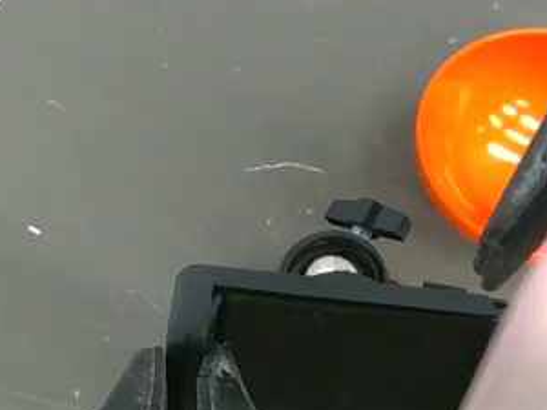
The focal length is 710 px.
Between the spot at pixel <469, 55> and the spot at pixel <412, 70>, the one closer to the camera is the spot at pixel <469, 55>.
The distance from the camera to the spot at pixel <93, 230> is 14.4 inches.
Measured from the camera, the closer of the spot at pixel <449, 252> and the spot at pixel <398, 389> is the spot at pixel <398, 389>.
From the look of it, the spot at pixel <443, 44> is 16.5 inches from the camera.
